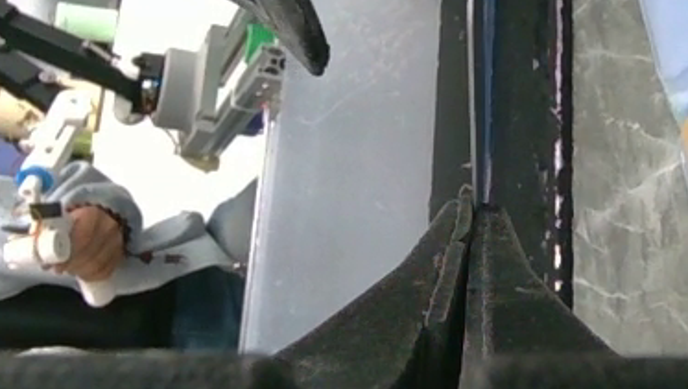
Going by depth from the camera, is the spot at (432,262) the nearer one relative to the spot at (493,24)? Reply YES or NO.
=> YES
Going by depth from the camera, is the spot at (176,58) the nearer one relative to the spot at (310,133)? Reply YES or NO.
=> NO
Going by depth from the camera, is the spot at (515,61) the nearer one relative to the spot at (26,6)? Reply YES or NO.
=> YES
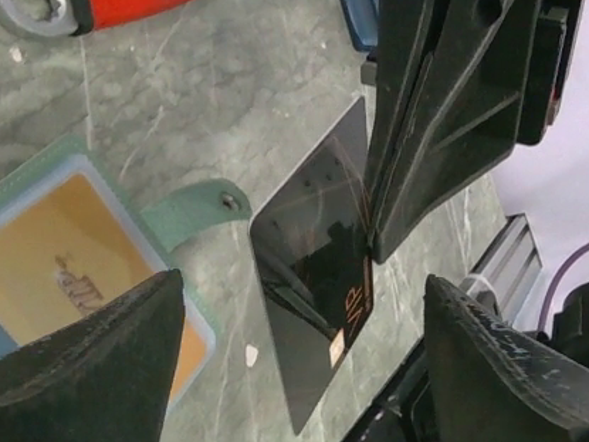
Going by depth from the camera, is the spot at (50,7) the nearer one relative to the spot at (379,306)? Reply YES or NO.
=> YES
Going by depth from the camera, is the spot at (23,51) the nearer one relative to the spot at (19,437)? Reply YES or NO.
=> NO
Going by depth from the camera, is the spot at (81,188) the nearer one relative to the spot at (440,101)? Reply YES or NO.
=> NO
